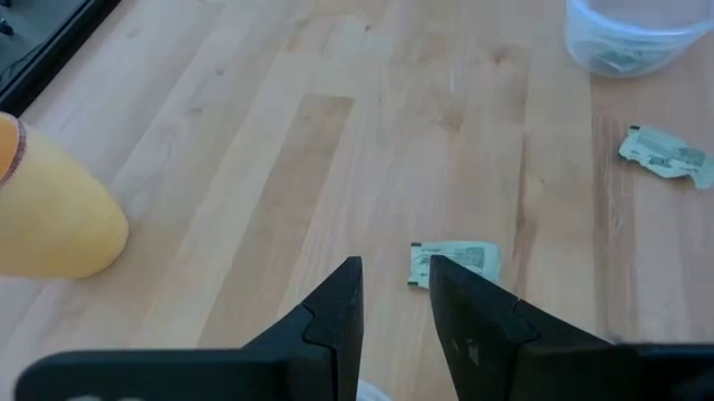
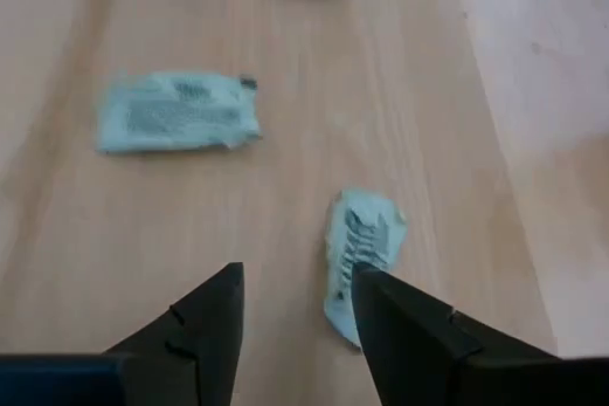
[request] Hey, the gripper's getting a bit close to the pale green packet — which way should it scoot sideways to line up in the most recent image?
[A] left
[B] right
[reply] A
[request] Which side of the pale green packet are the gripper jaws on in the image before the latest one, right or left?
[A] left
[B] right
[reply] A
